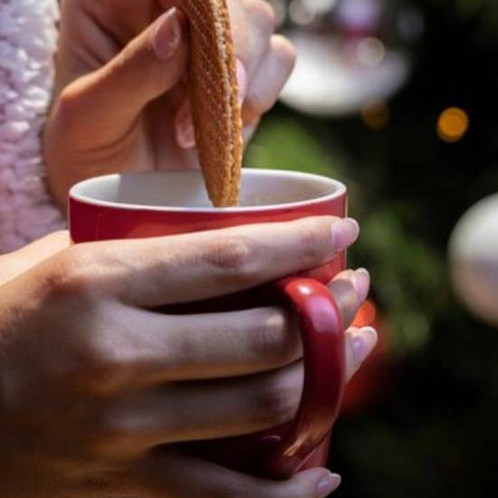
[INFO] estimated 3D distance, the red mug at 294,291 to the mug rim at 211,209 (meters): 0.034
[INFO] depth reading for the mug rim (meters): 0.444
[INFO] the red mug at 294,291 camera distance (meters): 0.432
[INFO] farther object (point 83,141 | point 83,396): point 83,141
[INFO] point 5,330 depth value (meters): 0.427
